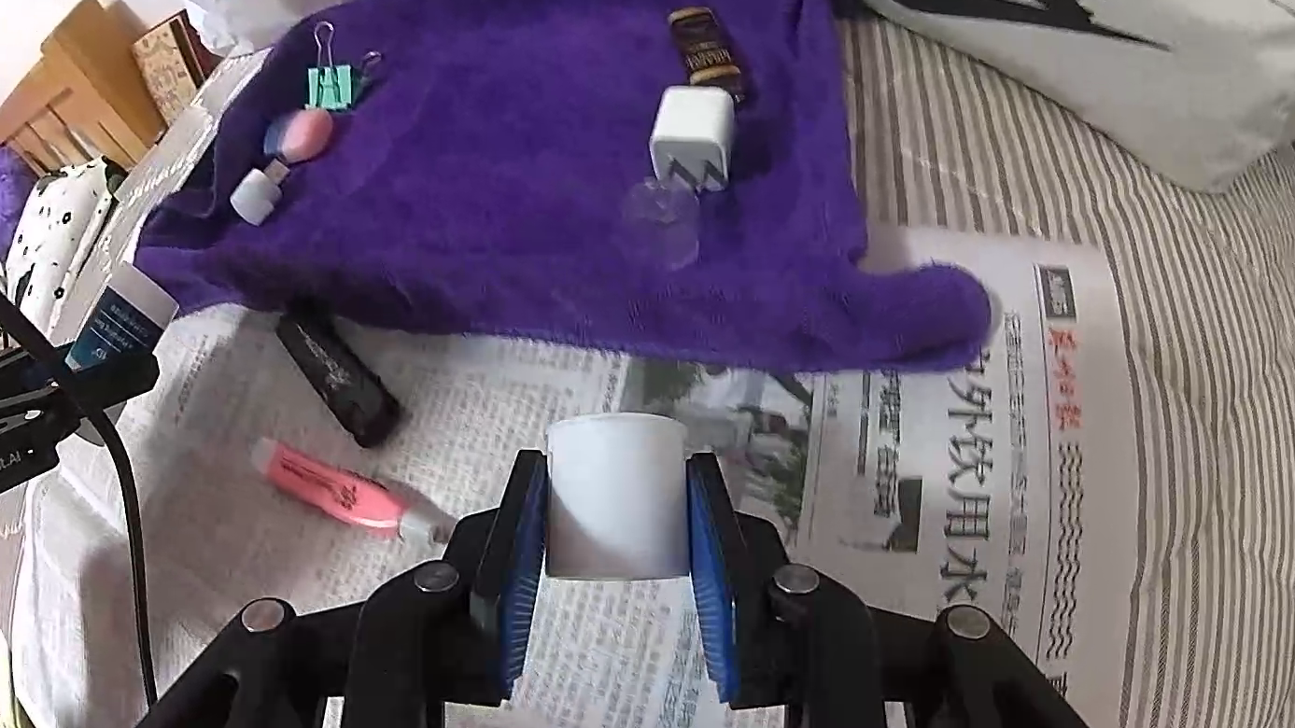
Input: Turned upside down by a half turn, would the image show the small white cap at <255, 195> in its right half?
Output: Yes
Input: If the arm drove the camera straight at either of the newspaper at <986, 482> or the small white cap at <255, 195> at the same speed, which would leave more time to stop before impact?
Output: The small white cap
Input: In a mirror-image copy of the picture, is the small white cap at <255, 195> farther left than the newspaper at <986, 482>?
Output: No
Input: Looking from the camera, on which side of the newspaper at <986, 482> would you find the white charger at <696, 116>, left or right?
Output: Left
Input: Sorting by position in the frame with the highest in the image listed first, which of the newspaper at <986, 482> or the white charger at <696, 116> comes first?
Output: The white charger
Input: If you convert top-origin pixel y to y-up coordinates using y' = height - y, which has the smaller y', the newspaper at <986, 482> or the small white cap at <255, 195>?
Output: The newspaper
